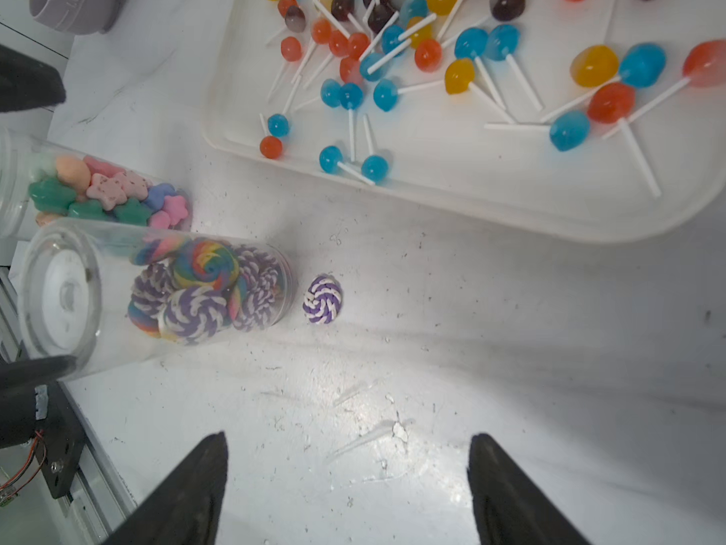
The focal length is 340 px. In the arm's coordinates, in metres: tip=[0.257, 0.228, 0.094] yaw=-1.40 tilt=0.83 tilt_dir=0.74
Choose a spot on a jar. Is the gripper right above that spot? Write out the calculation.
Jar: at (128, 293)
Going straight down, the gripper lands at: (432, 404)
Error right in the image ≈ -0.084 m
Error up in the image ≈ 0.044 m
Image right, in the arm's axes = (cos(yaw), sin(yaw)) = (cos(-1.40), sin(-1.40)) = (0.170, -0.985)
Image up, in the arm's axes = (-sin(yaw), cos(yaw)) = (0.985, 0.170)
Move = error right × image right + error up × image up = -0.084 × (0.170, -0.985) + 0.044 × (0.985, 0.170) = (0.029, 0.090) m
New position = tip + move = (0.257, 0.228) + (0.029, 0.090) = (0.286, 0.318) m
Distance to move = √(0.029² + 0.090²) = 0.095 m
Lined up (within 0.02 m)? 0.095 ≥ 0.02, so no
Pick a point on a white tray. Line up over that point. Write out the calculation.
White tray: at (498, 176)
Going straight down, the gripper lands at: (432, 404)
Error right in the image ≈ 0.038 m
Error up in the image ≈ 0.099 m
Image right, in the arm's axes = (cos(yaw), sin(yaw)) = (cos(-1.40), sin(-1.40)) = (0.170, -0.985)
Image up, in the arm's axes = (-sin(yaw), cos(yaw)) = (0.985, 0.170)
Move = error right × image right + error up × image up = 0.038 × (0.170, -0.985) + 0.099 × (0.985, 0.170) = (0.104, -0.021) m
New position = tip + move = (0.257, 0.228) + (0.104, -0.021) = (0.361, 0.207) m
Distance to move = √(0.104² + (-0.021)²) = 0.106 m
Lined up before the move (within 0.02 m)? 0.106 ≥ 0.02, so no
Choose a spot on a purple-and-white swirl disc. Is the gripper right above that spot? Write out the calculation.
Purple-and-white swirl disc: at (325, 295)
Going straight down, the gripper lands at: (432, 404)
Error right in the image ≈ -0.061 m
Error up in the image ≈ 0.052 m
Image right, in the arm's axes = (cos(yaw), sin(yaw)) = (cos(-1.40), sin(-1.40)) = (0.170, -0.985)
Image up, in the arm's axes = (-sin(yaw), cos(yaw)) = (0.985, 0.170)
Move = error right × image right + error up × image up = -0.061 × (0.170, -0.985) + 0.052 × (0.985, 0.170) = (0.041, 0.069) m
New position = tip + move = (0.257, 0.228) + (0.041, 0.069) = (0.298, 0.297) m
Distance to move = √(0.041² + 0.069²) = 0.080 m
Lined up (within 0.02 m)? 0.080 ≥ 0.02, so no
